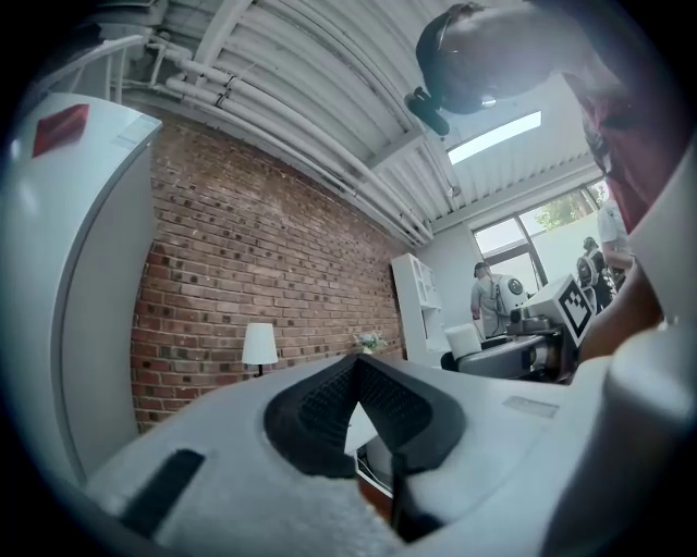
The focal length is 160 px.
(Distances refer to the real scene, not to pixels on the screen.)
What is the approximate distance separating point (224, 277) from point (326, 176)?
128.7 centimetres

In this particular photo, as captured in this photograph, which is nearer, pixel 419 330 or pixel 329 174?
pixel 329 174

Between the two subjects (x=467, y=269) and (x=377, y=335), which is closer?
(x=377, y=335)

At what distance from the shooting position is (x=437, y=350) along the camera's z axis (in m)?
1.543

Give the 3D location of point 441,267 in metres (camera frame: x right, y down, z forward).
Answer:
(1.577, -0.170, 2.678)

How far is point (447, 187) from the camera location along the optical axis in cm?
210.7

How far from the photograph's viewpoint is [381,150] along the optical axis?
1.601 meters

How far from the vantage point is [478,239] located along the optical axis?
2.604 m

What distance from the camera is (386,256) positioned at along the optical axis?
2.128 metres

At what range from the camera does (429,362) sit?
1.530 metres

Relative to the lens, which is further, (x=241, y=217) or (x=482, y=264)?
(x=482, y=264)

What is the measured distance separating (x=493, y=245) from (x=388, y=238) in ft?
6.661

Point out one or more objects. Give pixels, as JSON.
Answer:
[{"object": "window", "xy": [534, 233]}, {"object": "lit strip light", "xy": [494, 136]}]

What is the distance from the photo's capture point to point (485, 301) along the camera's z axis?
59.10 inches

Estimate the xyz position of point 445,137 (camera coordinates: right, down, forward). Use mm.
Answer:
(1060, -1570, 1369)

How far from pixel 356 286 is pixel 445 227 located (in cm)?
229.0

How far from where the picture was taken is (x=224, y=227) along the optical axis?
79.5cm

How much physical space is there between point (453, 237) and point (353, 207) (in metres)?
1.954
